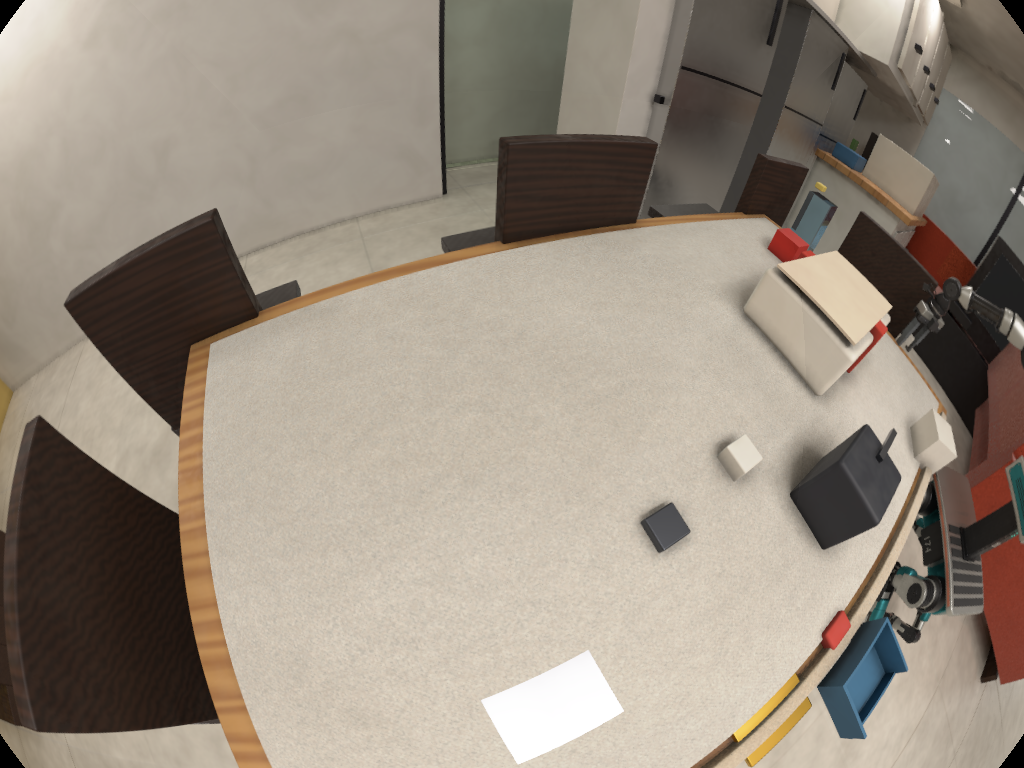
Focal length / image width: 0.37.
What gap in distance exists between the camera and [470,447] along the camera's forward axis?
49.2cm

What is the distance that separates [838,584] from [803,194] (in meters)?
3.115

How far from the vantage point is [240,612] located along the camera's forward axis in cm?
32.2

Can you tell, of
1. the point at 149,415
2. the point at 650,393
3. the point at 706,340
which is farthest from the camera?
the point at 149,415

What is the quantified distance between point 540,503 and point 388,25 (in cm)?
236.6

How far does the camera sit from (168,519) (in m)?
0.455

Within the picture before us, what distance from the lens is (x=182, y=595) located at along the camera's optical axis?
0.398 meters

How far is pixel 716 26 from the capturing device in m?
0.892

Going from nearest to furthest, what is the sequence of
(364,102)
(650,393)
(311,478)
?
(311,478), (650,393), (364,102)

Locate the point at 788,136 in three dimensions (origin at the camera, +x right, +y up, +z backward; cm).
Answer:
(178.3, 159.6, -156.2)

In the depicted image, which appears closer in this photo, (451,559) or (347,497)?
(451,559)

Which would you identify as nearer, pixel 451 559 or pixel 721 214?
pixel 451 559

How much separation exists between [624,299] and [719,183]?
1724 mm

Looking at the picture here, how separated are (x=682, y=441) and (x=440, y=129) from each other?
2.384 m

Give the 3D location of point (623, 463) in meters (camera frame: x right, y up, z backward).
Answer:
(0.153, -0.109, -0.490)

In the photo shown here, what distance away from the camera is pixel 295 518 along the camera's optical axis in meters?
0.409

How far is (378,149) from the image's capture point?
1.892 meters

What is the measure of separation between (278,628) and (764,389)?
846 mm

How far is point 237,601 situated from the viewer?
329 millimetres

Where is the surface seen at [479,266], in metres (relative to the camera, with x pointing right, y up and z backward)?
(-0.065, 0.236, -0.723)

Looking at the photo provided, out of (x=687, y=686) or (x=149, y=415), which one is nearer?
(x=687, y=686)

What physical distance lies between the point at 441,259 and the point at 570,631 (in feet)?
2.316

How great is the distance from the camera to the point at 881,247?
2.638ft
